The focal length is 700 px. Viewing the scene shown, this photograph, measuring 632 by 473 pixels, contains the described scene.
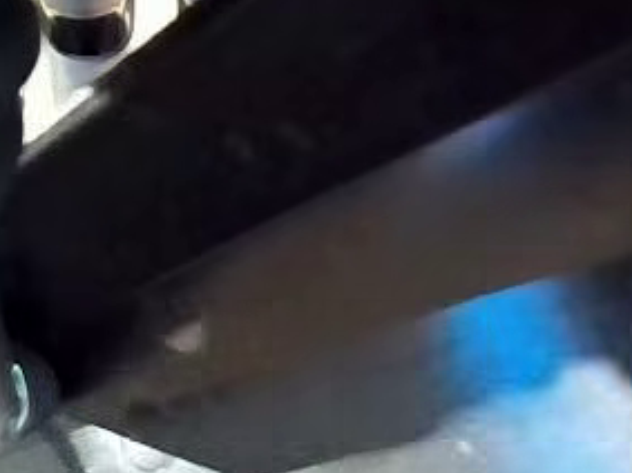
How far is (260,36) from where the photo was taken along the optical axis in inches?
3.49

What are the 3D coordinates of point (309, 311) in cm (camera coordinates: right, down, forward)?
(-0.1, 1.2, 11.2)

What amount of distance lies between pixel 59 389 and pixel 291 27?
0.073m

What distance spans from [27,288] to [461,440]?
0.233 feet

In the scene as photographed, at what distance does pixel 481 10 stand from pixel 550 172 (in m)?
0.025

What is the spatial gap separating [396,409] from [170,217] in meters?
0.046

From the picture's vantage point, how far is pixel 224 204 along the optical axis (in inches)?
4.04

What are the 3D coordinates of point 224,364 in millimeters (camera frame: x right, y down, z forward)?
(-15, 22, 117)

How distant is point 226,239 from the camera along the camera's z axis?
10.6 centimetres

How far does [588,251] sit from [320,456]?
0.161ft

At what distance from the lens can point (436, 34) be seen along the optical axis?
0.297 feet

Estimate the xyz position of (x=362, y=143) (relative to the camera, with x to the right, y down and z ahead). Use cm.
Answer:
(0.6, -1.2, 9.8)

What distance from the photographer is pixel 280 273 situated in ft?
0.357

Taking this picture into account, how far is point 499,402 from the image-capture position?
0.108 meters

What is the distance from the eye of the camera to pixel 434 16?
0.293 feet

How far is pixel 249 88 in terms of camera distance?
9.3 cm

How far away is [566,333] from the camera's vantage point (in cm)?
10.7
